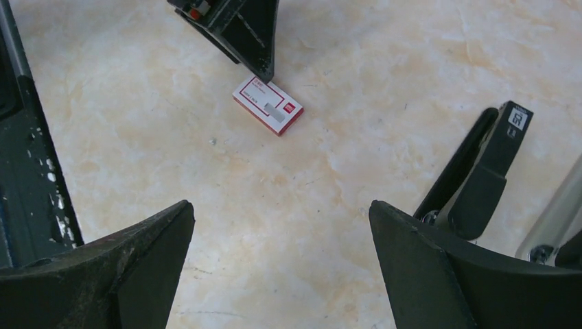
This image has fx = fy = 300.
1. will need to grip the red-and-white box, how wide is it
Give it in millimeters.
About 40 mm
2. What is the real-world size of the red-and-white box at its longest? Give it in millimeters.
About 71 mm
